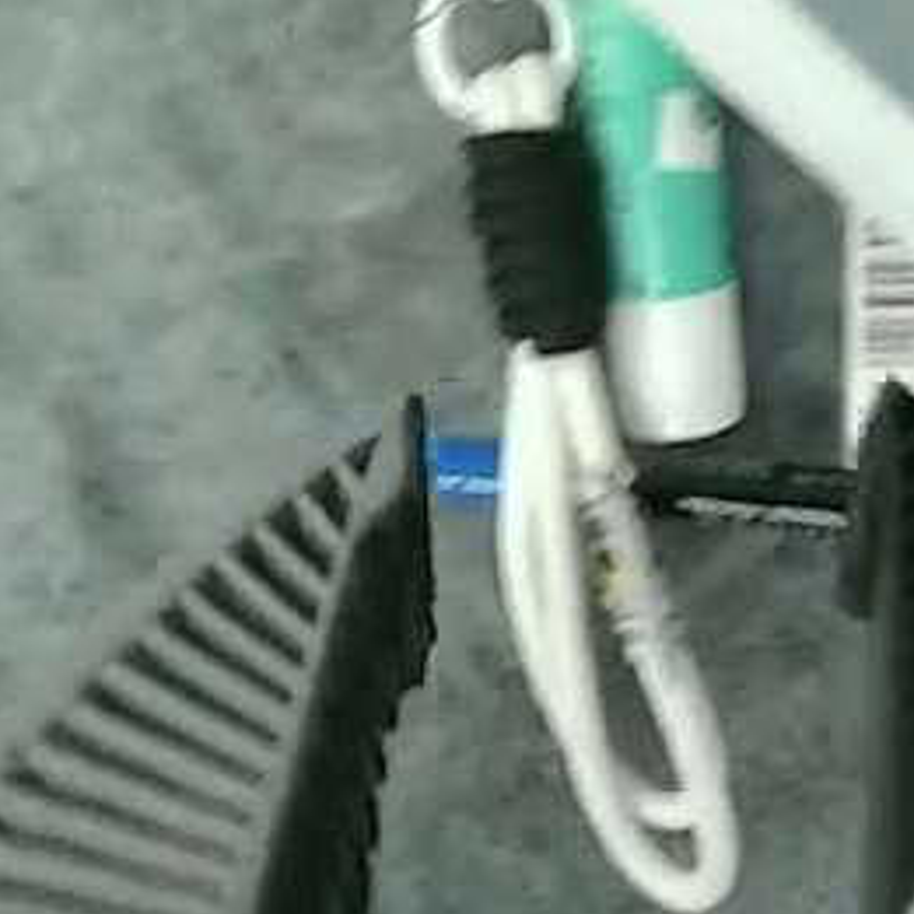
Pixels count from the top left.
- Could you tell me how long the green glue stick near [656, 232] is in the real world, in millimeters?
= 62
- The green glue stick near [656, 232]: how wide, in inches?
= 0.7
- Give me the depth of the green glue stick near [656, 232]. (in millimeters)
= 225
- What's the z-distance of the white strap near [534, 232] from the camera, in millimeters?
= 218
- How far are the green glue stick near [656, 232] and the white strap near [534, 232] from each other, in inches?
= 0.7
